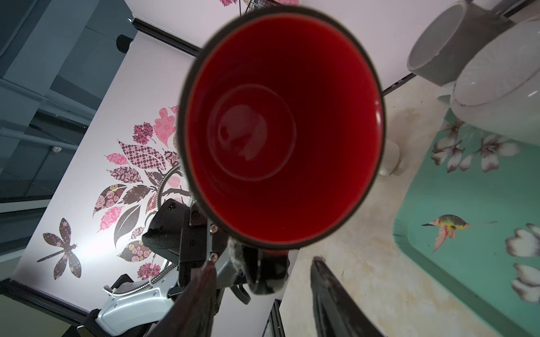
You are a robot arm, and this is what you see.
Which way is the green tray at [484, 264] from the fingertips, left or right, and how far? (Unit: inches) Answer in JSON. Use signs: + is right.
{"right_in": 9.3}
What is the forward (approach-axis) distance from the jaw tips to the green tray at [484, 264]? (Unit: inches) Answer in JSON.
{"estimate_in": 2.9}
